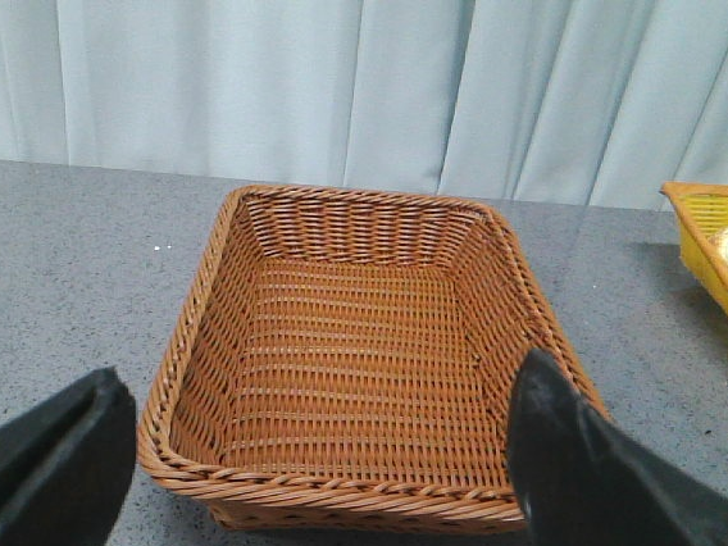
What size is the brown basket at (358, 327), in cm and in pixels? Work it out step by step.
Physical span: about 23.9 cm
Opposite edges: (166, 354), (578, 364)
Span in pixels = sqrt((578 - 166)^2 + (364 - 354)^2) = 412 px
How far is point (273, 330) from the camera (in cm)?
46.9
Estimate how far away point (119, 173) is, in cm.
71.6
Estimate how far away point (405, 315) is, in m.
0.502
